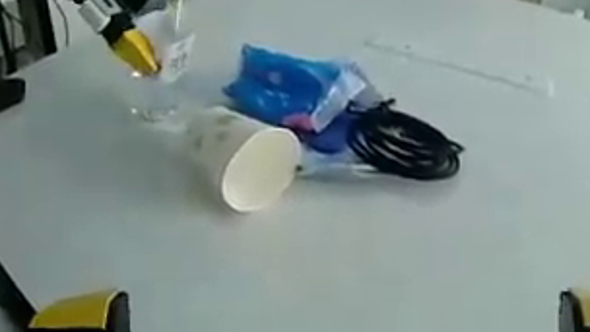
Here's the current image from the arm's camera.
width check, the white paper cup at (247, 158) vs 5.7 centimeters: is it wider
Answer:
yes
